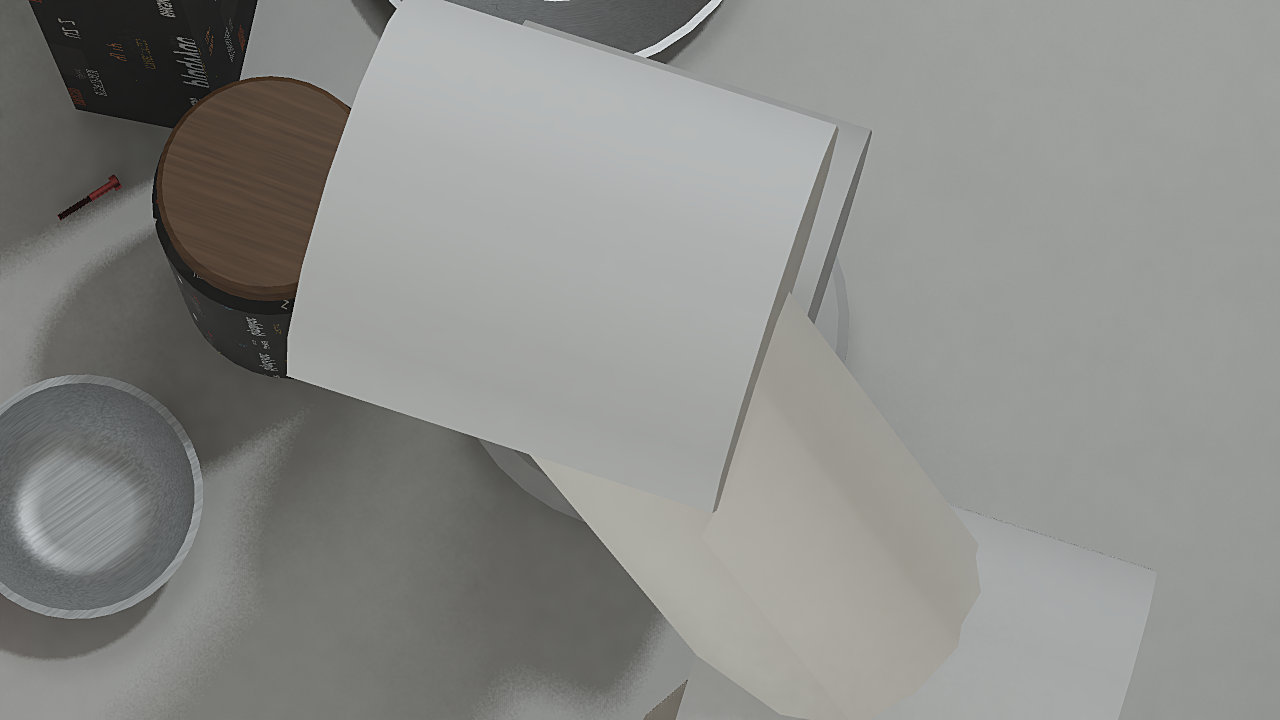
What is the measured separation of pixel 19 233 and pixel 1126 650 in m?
0.54

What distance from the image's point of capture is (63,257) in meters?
1.73

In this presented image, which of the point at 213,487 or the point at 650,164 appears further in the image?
the point at 213,487

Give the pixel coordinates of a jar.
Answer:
(246,209)

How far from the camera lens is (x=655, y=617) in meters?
1.71

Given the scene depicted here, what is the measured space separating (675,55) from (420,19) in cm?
51.1

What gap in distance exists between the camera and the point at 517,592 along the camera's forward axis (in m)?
1.71

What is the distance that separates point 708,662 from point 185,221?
1.095 feet

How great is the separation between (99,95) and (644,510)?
1.619ft

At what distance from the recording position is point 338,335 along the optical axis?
1233 millimetres

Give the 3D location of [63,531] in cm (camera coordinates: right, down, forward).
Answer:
(-20.4, 6.1, 170.7)

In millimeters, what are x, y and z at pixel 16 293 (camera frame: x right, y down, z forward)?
(-223, -24, 1729)

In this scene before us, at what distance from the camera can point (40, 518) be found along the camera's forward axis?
1708 mm

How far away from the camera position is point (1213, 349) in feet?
5.66

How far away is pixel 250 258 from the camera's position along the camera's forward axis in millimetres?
1596

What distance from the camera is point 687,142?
1.23 metres

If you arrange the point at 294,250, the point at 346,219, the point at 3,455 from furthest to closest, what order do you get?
1. the point at 3,455
2. the point at 294,250
3. the point at 346,219

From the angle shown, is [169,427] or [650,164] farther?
[169,427]
